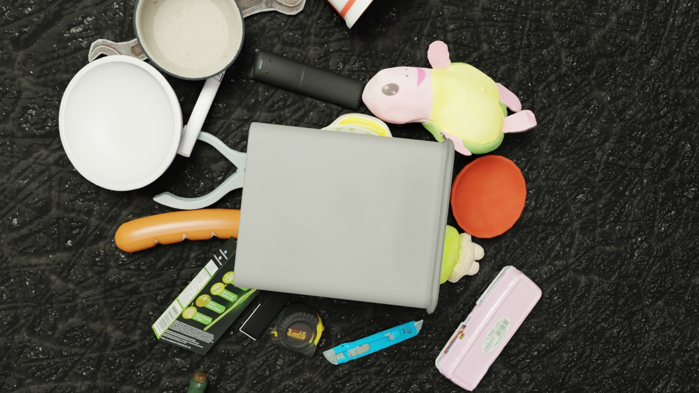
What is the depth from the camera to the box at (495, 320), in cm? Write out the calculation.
Edges: (525, 275), (450, 380)
Actual size across the line of sight ~ 20.3 cm
Size in the image = sqrt((525 - 450)**2 + (380 - 275)**2) = 129 px
Focal length ~ 500 px
Distance = focal length * actual size / size in the image = 500 * 20.3 / 129 = 78.7 cm
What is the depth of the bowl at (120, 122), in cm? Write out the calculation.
Edges: (119, 55), (119, 191)
Actual size across the line of sight ~ 15.6 cm
Size in the image = 191 - 55 = 136 px
Distance = focal length * actual size / size in the image = 500 * 15.6 / 136 = 57.4 cm
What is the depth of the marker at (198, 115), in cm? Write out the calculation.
Edges: (216, 75), (182, 155)
Actual size across the line of sight ~ 10.5 cm
Size in the image = sqrt((216 - 182)**2 + (155 - 75)**2) = 87 px
Distance = focal length * actual size / size in the image = 500 * 10.5 / 87 = 60.3 cm
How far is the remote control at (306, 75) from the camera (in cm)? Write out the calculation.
Edges: (252, 62), (361, 96)
Actual size across the line of sight ~ 14.8 cm
Size in the image = sqrt((361 - 252)**2 + (96 - 62)**2) = 114 px
Distance = focal length * actual size / size in the image = 500 * 14.8 / 114 = 64.9 cm
